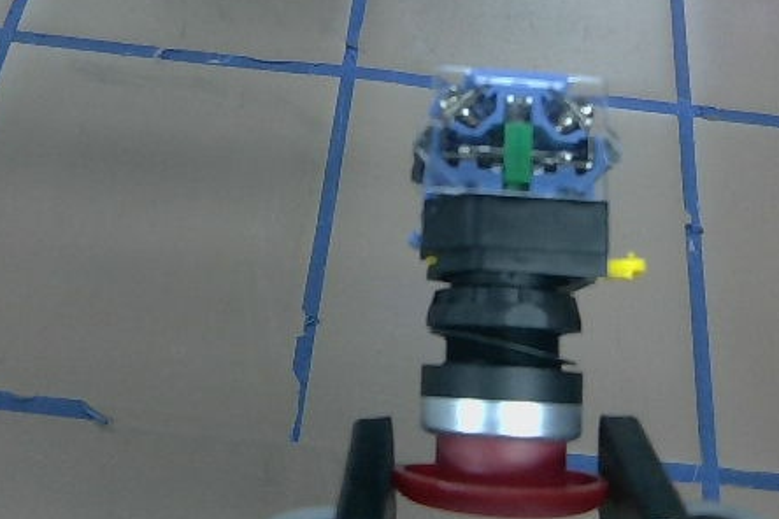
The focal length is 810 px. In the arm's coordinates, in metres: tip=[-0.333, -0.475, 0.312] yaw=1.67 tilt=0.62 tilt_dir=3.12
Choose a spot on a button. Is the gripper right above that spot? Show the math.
Button: pixel (511, 260)
Where the gripper would land: (494, 466)
Gap right in the picture ≈ -0.001 m
Gap up in the picture ≈ 0.026 m
Picture right, in the arm's axes = (cos(yaw), sin(yaw)) = (cos(1.67), sin(1.67)) = (-0.099, 0.995)
Picture up, in the arm's axes = (-sin(yaw), cos(yaw)) = (-0.995, -0.099)
Move = gap right · picture right + gap up · picture up = -0.001 · (-0.099, 0.995) + 0.026 · (-0.995, -0.099) = (-0.026, -0.004) m
Target = tip + move = (-0.333, -0.475) + (-0.026, -0.004) = (-0.359, -0.479) m
Length of the move = √((-0.026)² + (-0.004)²) = 0.026 m
Lined up (within 0.02 m)? 0.026 ≥ 0.02, so no
